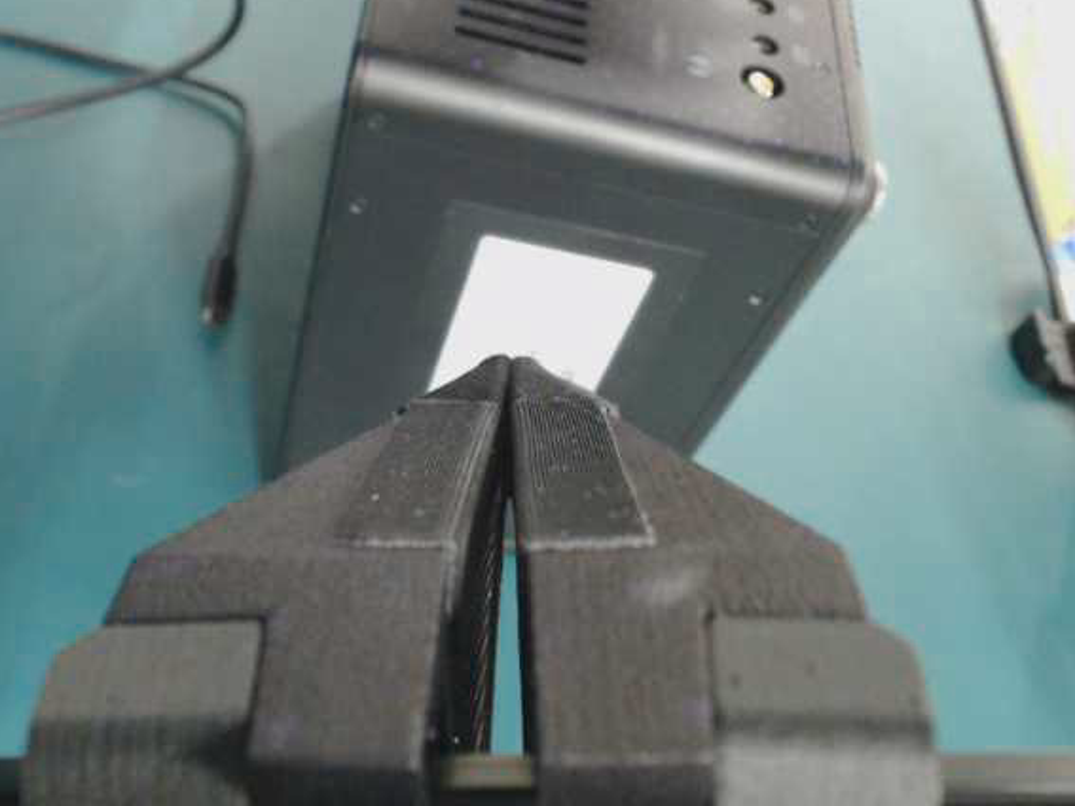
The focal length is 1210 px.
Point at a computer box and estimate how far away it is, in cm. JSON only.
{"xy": [605, 80], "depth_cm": 25.8}
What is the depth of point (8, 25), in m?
0.488
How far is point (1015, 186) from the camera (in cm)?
60.1
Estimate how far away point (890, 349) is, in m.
0.513
